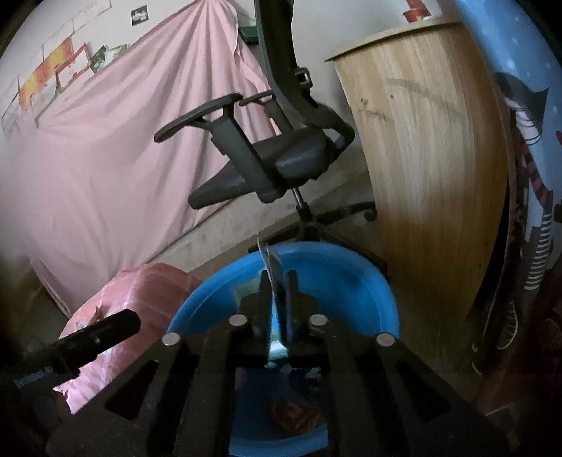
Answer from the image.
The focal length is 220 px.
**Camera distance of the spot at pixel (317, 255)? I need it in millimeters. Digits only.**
262

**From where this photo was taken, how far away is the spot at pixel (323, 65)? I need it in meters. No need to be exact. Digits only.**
0.98

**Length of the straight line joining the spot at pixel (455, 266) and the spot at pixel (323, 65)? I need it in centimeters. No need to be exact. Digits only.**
120

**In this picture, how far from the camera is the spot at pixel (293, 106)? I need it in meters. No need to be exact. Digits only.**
0.40

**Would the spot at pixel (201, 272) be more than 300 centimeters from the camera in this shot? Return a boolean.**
False

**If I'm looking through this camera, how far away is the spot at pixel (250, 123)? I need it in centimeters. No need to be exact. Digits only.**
97

